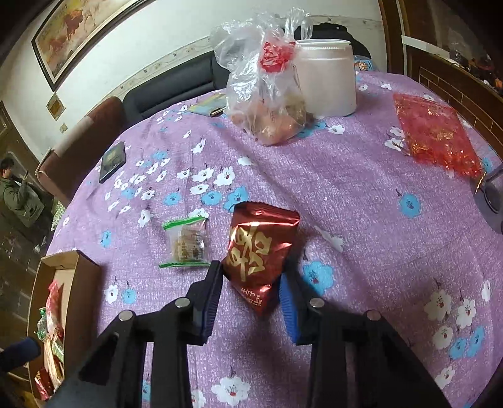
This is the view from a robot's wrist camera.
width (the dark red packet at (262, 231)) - 3.3 centimeters
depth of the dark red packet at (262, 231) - 10.3 centimeters
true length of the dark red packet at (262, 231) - 5.8 centimeters
